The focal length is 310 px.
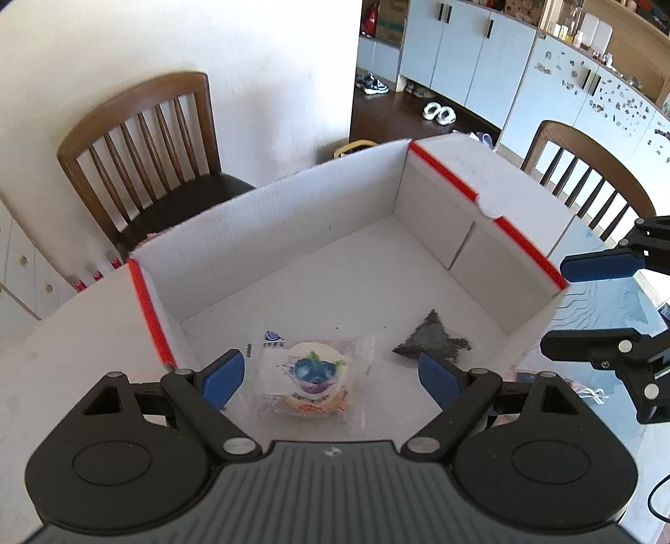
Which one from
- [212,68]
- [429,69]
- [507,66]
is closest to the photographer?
[212,68]

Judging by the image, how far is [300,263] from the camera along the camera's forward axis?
1.078 ft

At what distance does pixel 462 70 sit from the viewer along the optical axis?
167.4 cm

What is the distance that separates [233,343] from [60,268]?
39.00 inches

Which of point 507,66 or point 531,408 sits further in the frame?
point 507,66

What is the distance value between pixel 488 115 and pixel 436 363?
225.6 cm

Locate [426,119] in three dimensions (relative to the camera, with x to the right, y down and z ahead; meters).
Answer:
(0.718, -1.177, 2.047)

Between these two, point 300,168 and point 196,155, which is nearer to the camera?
point 196,155

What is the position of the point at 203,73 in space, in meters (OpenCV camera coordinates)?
(-0.342, -0.552, 0.663)

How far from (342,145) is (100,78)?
1.04m

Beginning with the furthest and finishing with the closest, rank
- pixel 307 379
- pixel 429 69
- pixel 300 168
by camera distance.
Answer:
pixel 429 69 > pixel 300 168 > pixel 307 379

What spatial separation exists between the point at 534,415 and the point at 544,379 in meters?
0.03

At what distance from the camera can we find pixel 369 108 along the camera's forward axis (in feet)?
6.86

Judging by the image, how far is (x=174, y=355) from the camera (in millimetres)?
168

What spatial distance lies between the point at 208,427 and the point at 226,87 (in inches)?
39.37

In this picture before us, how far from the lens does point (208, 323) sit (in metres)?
0.28

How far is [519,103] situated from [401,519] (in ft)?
7.26

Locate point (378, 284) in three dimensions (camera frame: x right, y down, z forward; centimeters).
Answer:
(5.1, 0.7, 32.2)

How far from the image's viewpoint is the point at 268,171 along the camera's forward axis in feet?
3.84

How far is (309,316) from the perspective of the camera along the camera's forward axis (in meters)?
0.30

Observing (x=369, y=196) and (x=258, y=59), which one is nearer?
(x=369, y=196)

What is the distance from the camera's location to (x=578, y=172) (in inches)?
52.16

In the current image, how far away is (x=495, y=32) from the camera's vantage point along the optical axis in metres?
1.29
